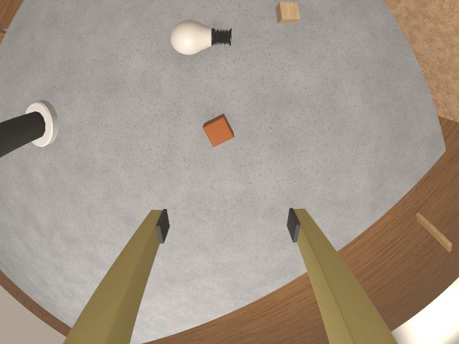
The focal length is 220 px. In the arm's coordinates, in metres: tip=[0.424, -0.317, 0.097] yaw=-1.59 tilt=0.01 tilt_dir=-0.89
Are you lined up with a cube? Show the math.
Cube: at (218, 130)
Spot straight below the gripper: (226, 136)
Gap right in the image ≈ -0.011 m
Gap up in the image ≈ 0.010 m
Image right, in the arm's axes = (cos(yaw), sin(yaw)) = (cos(-1.59), sin(-1.59)) = (-0.019, -1.000)
Image up, in the arm's axes = (-sin(yaw), cos(yaw)) = (1.000, -0.019)
Move = gap right × image right + gap up × image up = -0.011 × (-0.019, -1.000) + 0.010 × (1.000, -0.019) = (0.010, 0.011) m
Target = tip + move = (0.424, -0.317) + (0.010, 0.011) = (0.434, -0.306) m
Length of the move = √(0.010² + 0.011²) = 0.015 m
Lined up (within 0.02 m)? 0.015 < 0.02, so yes
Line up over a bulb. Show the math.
Bulb: at (197, 37)
Spot straight below the gripper: (226, 136)
Gap right in the image ≈ -0.036 m
Gap up in the image ≈ 0.136 m
Image right, in the arm's axes = (cos(yaw), sin(yaw)) = (cos(-1.59), sin(-1.59)) = (-0.019, -1.000)
Image up, in the arm's axes = (-sin(yaw), cos(yaw)) = (1.000, -0.019)
Move = gap right × image right + gap up × image up = -0.036 × (-0.019, -1.000) + 0.136 × (1.000, -0.019) = (0.137, 0.033) m
Target = tip + move = (0.424, -0.317) + (0.137, 0.033) = (0.561, -0.284) m
Length of the move = √(0.137² + 0.033²) = 0.141 m
Lined up already (within 0.02 m)? 0.141 ≥ 0.02, so no
